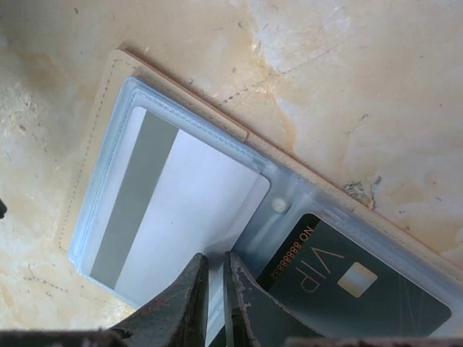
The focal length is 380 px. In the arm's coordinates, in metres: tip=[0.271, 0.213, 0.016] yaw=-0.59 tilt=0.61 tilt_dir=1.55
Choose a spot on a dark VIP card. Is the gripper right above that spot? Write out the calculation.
Dark VIP card: pixel (345, 293)
Spot straight below the gripper: (216, 260)
Error right in the image ≈ 0.049 m
Error up in the image ≈ 0.000 m
Image right, in the arm's axes = (cos(yaw), sin(yaw)) = (cos(-0.59), sin(-0.59)) = (0.831, -0.556)
Image up, in the arm's axes = (-sin(yaw), cos(yaw)) = (0.556, 0.831)
Move = error right * image right + error up * image up = 0.049 * (0.831, -0.556) + 0.000 * (0.556, 0.831) = (0.041, -0.027) m
Goal = tip + move = (0.271, 0.213) + (0.041, -0.027) = (0.312, 0.186) m
Length of the move = sqrt(0.041^2 + (-0.027)^2) = 0.049 m
Lined up (within 0.02 m)? 0.049 >= 0.02, so no
